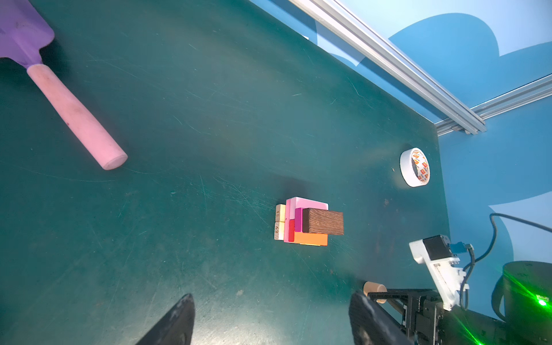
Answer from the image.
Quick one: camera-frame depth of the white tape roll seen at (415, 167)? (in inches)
That's 20.1 in.
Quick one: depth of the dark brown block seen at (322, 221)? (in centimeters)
Maybe 25.0 cm.
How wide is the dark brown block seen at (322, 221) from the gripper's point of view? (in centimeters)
It measures about 2.8 cm.
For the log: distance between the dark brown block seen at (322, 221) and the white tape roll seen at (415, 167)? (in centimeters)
It comes to 41.6 cm.
